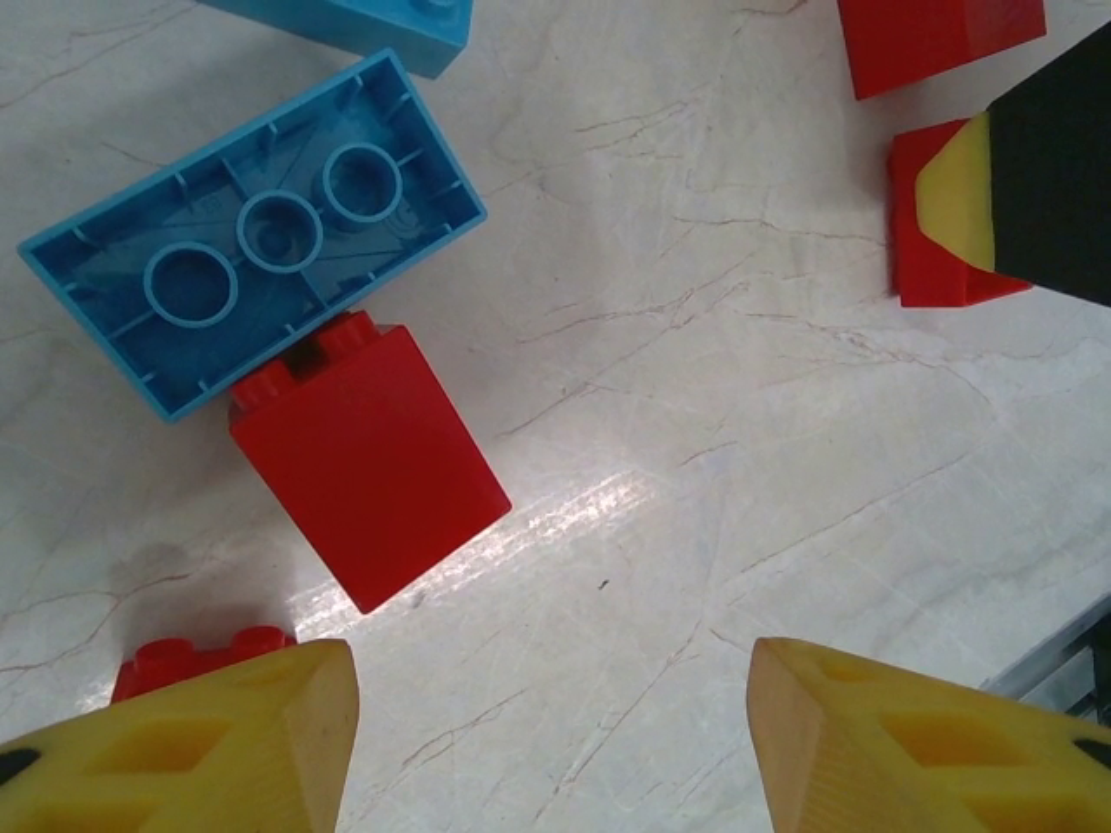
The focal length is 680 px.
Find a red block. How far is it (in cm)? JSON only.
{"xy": [368, 459], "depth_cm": 11.1}
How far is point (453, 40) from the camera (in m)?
0.12
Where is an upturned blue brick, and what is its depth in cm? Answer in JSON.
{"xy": [252, 252], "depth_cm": 10.7}
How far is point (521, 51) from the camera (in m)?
0.14
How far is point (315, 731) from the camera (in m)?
0.08
